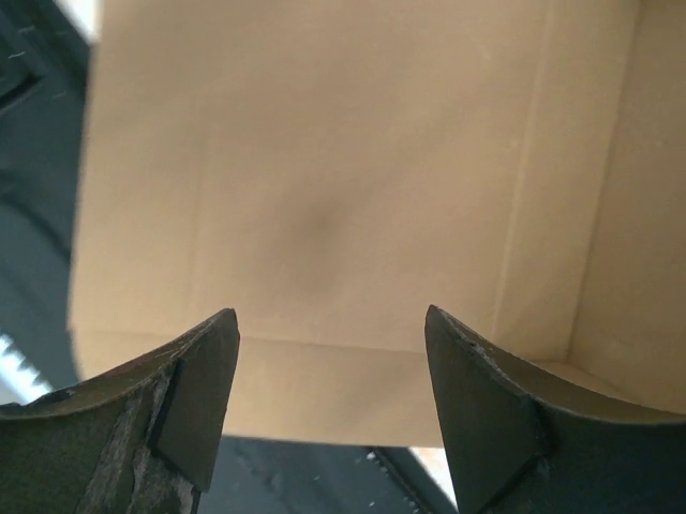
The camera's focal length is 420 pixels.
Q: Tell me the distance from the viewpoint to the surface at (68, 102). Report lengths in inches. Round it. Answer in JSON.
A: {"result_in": 9}
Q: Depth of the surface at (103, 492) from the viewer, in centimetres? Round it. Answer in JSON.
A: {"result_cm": 6}
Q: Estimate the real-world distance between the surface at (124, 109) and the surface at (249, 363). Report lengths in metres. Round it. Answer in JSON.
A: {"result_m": 0.15}
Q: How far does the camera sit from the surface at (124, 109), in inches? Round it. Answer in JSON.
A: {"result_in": 9}
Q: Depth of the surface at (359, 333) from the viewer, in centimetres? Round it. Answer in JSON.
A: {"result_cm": 25}
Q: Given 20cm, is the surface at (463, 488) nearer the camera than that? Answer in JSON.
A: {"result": true}
